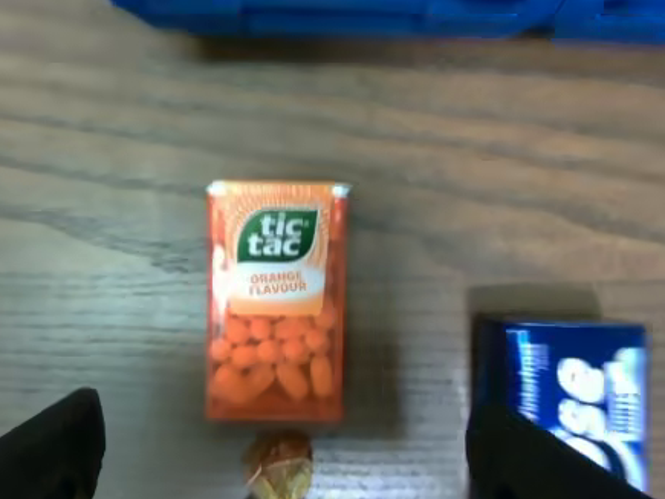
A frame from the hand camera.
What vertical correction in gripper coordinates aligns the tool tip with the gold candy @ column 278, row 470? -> down 1.7 inches
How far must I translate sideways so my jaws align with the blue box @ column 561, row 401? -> right 2.7 inches
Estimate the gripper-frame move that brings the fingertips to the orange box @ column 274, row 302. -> left 0.1 inches, up 0.1 inches, forward 1.6 inches
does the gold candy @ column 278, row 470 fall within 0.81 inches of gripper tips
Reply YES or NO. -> NO
